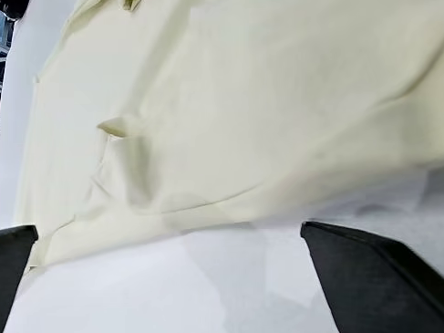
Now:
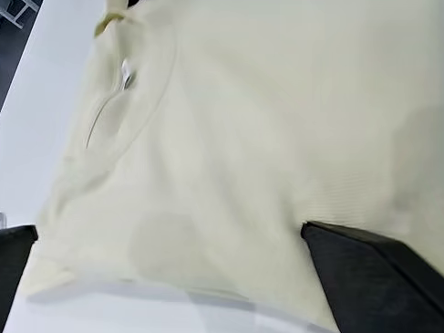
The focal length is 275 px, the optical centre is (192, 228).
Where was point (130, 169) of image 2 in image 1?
hidden
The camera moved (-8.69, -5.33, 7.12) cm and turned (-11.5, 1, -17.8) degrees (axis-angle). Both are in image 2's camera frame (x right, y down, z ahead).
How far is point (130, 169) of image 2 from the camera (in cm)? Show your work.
Match in image 1: hidden, so can't triangulate
Depth by eye ≈ 17.1 cm
